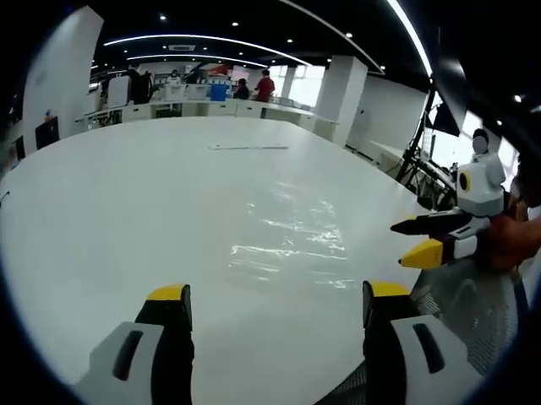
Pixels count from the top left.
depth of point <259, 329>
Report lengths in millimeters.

approx. 152 mm

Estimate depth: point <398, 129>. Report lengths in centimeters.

approx. 349.4 cm

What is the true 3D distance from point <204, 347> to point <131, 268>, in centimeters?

approx. 13.1 cm

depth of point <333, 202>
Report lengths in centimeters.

approx. 40.4 cm

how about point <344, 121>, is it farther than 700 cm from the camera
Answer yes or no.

no

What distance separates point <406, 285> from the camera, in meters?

approx. 0.226 m

